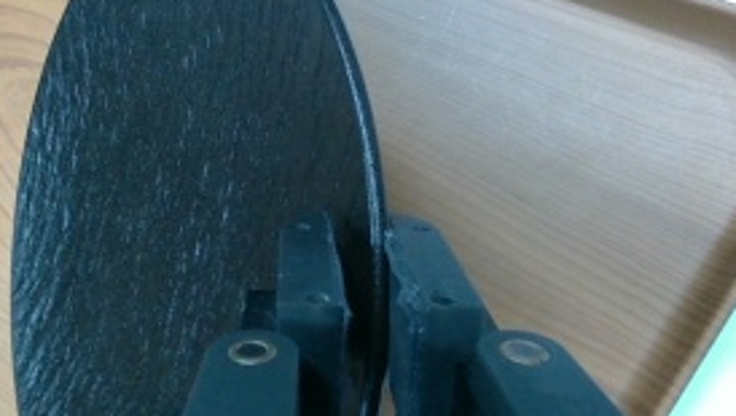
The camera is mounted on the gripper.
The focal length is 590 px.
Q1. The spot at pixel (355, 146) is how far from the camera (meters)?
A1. roughly 0.105 meters

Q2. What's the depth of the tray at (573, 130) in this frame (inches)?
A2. roughly 6.9 inches

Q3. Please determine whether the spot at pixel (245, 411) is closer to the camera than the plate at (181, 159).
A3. yes

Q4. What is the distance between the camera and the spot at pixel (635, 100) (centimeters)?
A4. roughly 17.0 centimeters

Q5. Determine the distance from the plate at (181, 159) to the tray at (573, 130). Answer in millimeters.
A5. roughly 111 millimeters

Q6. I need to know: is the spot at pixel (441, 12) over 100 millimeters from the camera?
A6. yes

